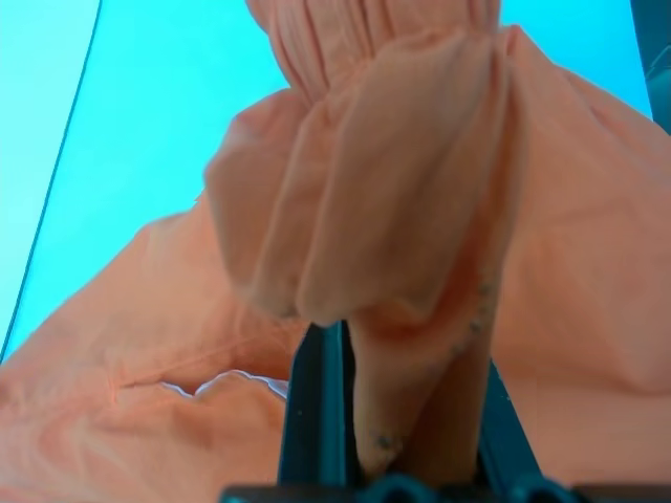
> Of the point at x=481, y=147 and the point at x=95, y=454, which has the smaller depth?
The point at x=481, y=147.
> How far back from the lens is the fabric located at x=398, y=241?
~0.073 metres.
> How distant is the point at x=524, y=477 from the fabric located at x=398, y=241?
~0.039 metres.
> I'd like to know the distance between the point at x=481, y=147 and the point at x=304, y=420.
~0.053 metres.
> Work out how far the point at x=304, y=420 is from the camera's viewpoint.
~0.064 metres.
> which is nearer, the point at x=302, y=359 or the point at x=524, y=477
The point at x=524, y=477.
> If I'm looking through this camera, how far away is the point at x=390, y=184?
~0.070 metres.
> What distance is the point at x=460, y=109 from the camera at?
~0.069 metres.
